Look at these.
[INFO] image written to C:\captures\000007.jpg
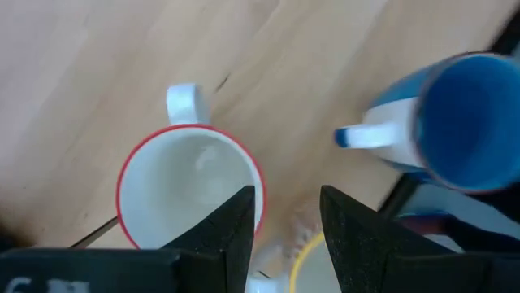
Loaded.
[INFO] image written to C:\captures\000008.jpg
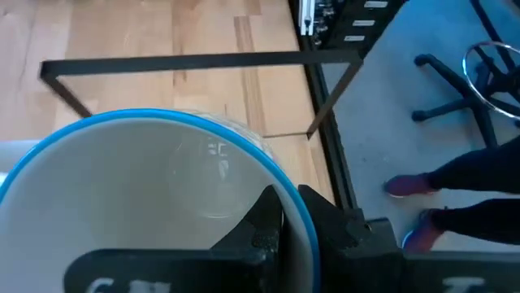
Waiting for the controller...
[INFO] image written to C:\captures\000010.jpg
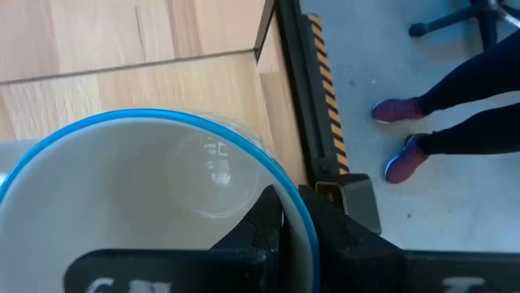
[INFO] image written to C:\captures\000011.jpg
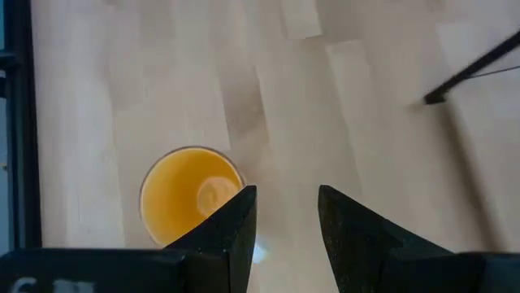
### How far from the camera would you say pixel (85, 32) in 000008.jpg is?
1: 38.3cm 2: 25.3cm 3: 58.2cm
1

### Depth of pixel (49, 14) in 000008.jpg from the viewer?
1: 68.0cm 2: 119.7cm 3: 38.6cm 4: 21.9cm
3

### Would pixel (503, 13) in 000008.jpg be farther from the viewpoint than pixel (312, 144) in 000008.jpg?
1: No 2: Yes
2

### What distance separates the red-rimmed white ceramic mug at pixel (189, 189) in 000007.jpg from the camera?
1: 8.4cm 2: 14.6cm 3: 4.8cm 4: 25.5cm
4

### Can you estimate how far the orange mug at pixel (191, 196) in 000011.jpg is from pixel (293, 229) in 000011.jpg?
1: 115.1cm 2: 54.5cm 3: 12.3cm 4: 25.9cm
3

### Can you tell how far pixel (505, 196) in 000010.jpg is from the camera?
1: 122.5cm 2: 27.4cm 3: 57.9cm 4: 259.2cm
1

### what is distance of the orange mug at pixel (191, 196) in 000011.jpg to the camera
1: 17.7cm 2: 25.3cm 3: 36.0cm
2

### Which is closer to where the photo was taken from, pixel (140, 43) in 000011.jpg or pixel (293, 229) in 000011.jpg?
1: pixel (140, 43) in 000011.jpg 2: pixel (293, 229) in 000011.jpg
2

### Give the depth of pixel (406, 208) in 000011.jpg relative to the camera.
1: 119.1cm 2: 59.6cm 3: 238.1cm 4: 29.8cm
4

